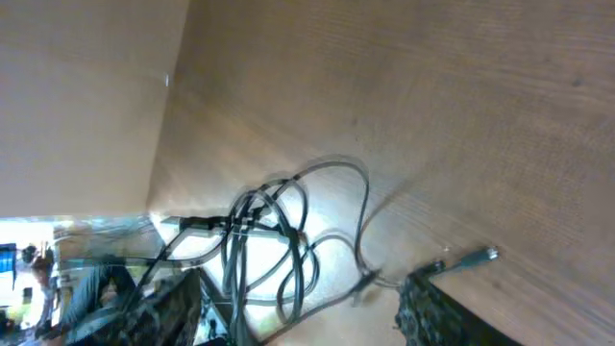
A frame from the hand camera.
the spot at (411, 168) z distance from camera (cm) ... 34.3
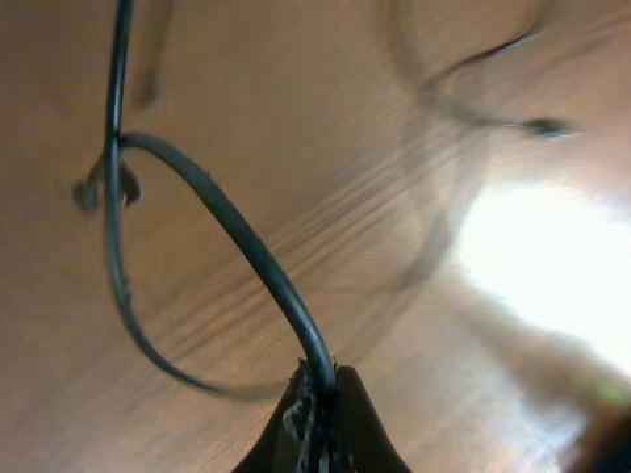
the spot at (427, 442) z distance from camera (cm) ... 33.7
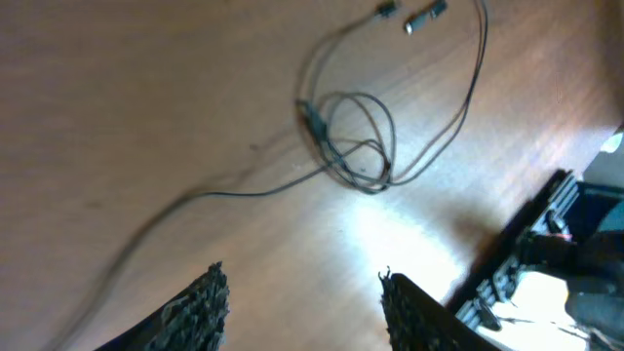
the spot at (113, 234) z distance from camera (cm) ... 25.7
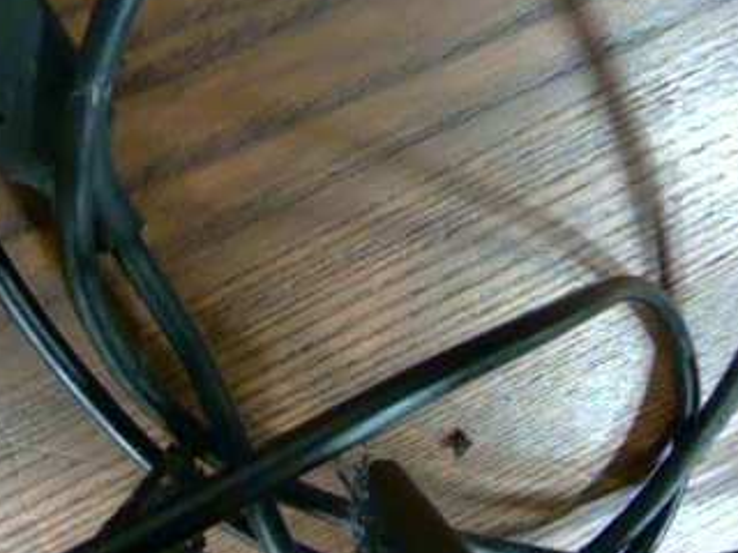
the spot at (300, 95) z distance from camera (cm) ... 9.2
